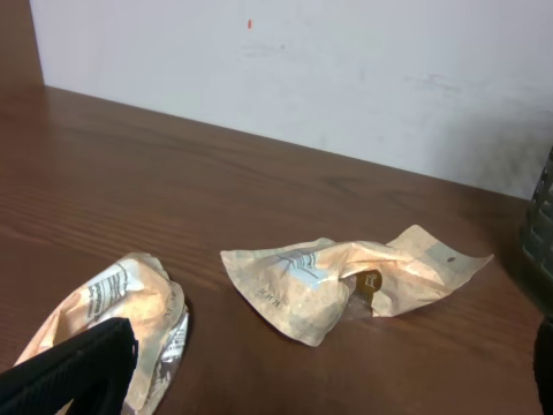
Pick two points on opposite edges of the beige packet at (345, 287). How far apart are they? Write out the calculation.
Actual size ~ 19.5 cm
Endpoints: (248, 301), (480, 269)
Size in pixels = sqrt((480 - 248)**2 + (301 - 269)**2) = 234 px
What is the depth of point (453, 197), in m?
0.566
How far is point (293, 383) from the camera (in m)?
0.266
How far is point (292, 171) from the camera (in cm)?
54.2
